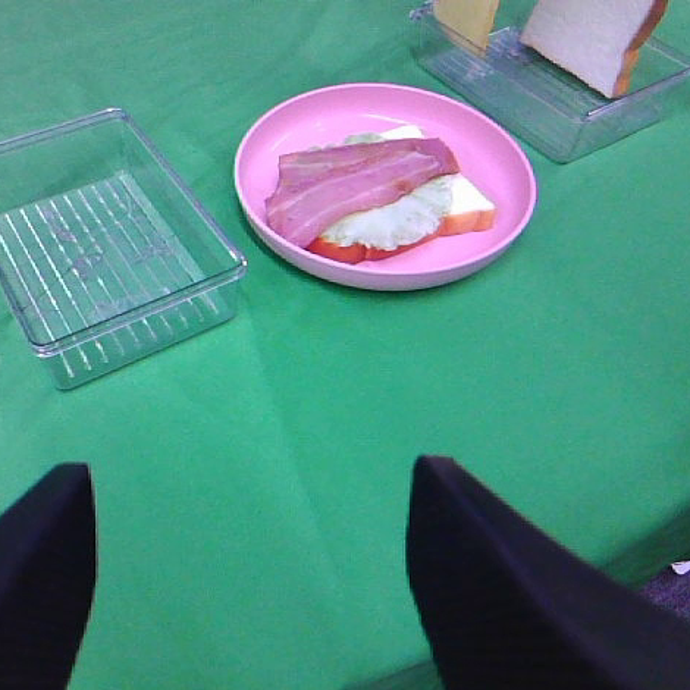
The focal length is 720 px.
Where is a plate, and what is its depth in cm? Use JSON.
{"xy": [331, 113], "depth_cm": 57.7}
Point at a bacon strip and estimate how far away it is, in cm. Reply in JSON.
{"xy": [336, 182], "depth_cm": 49.7}
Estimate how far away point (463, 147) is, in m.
0.56
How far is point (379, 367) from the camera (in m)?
0.44
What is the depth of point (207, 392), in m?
0.43
